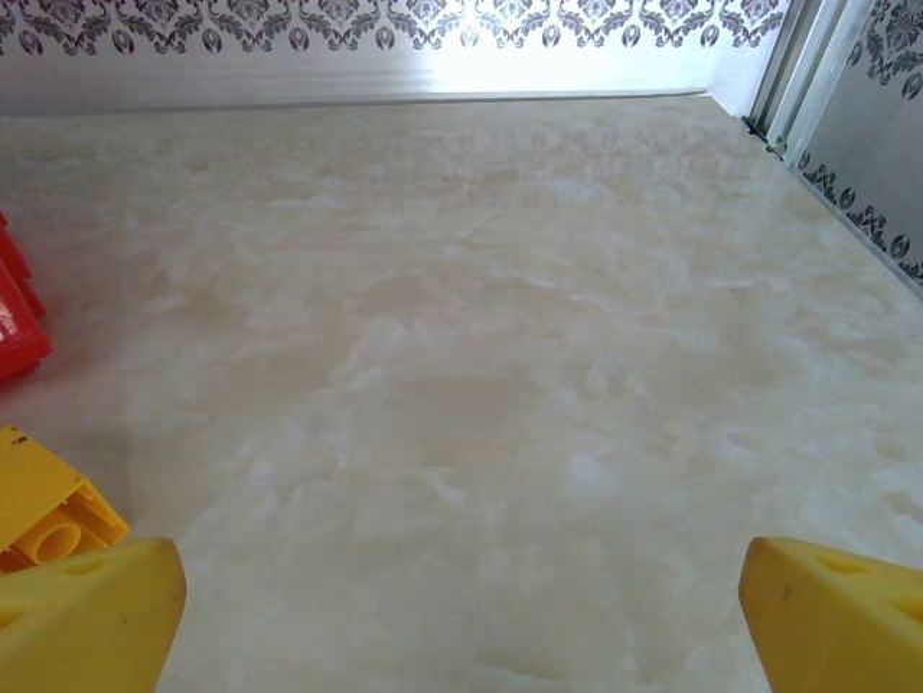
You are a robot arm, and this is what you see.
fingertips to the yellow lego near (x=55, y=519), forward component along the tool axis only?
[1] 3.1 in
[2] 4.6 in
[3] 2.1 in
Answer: [3]
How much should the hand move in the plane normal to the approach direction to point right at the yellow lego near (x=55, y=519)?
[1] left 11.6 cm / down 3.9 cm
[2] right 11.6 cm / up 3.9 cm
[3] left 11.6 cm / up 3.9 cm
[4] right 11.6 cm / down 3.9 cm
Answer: [1]
